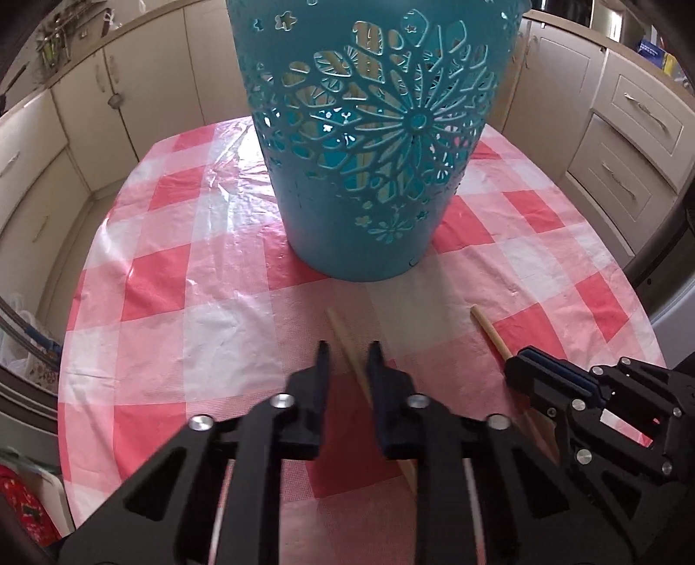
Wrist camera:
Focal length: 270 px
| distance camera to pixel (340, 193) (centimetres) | 10.1 |
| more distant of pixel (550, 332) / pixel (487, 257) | pixel (487, 257) |
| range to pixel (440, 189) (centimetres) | 10.6 |
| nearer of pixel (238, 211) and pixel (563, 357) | pixel (563, 357) |
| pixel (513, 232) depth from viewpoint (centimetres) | 18.6 |
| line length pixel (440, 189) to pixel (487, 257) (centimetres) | 8.9 |
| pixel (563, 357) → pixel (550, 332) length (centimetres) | 1.9 |
